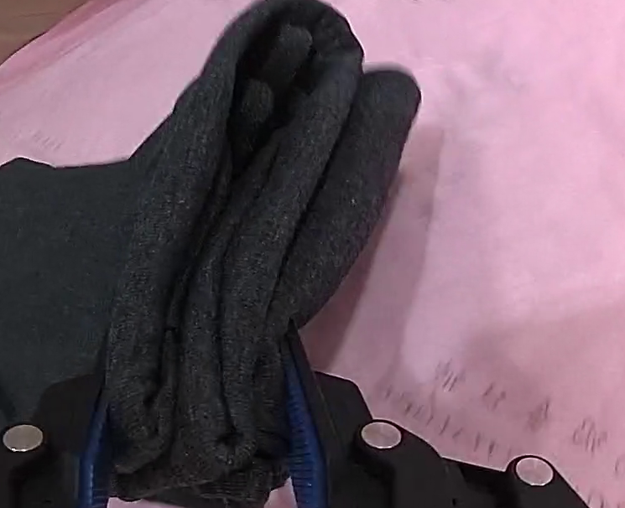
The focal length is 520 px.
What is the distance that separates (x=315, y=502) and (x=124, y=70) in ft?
1.515

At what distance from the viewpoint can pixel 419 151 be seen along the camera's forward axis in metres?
0.251

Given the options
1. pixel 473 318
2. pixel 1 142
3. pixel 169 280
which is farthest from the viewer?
pixel 1 142

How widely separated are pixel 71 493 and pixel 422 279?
0.570 ft

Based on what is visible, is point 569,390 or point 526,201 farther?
point 526,201

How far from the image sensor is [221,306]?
0.109 metres

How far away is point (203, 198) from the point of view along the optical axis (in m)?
0.113

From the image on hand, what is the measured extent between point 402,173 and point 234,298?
16.0cm

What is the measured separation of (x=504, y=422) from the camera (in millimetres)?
172

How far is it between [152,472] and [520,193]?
0.183m

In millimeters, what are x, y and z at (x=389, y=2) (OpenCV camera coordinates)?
(57, -162, 312)

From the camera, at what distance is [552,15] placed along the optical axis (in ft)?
0.809

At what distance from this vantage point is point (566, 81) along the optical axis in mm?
226

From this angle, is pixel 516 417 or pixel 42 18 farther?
pixel 42 18

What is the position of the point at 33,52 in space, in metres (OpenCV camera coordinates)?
(-0.360, -0.268, 0.578)

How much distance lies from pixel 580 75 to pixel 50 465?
263mm

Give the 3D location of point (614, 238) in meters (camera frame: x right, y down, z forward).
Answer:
(0.123, -0.004, 0.184)

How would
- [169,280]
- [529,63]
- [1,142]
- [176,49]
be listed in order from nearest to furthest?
[169,280] → [529,63] → [176,49] → [1,142]

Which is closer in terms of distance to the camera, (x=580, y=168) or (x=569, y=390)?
(x=569, y=390)

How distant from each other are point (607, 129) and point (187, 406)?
0.688 feet

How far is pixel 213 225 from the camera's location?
118 mm

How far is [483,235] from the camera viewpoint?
0.703 ft

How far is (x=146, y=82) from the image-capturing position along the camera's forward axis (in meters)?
0.407
